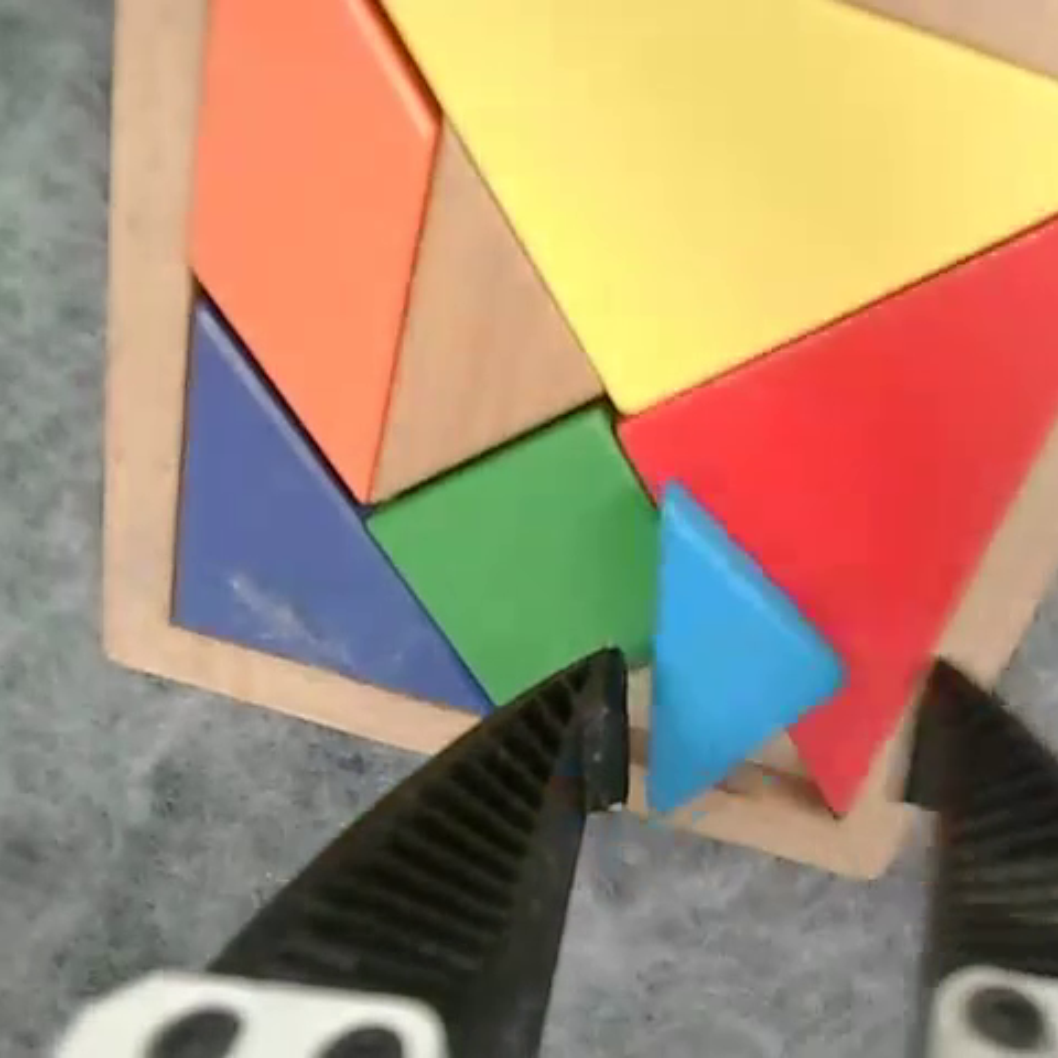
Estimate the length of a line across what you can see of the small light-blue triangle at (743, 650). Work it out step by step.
True span ≈ 2.5 cm
Edge pixels: (656, 646), (836, 655)
Span in pixels = √((836 − 656)² + (655 − 646)²) = 180 px
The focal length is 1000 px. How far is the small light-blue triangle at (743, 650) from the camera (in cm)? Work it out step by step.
Distance = focal length × true span / span in pixels = 1000 × 2.5 / 180 = 13.9 cm
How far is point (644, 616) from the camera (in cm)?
14.4
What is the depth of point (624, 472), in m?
0.133
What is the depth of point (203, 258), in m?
0.122
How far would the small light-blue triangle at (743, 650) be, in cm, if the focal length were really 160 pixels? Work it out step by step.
Distance = focal length × true span / span in pixels = 160 × 2.5 / 180 = 2.2 cm
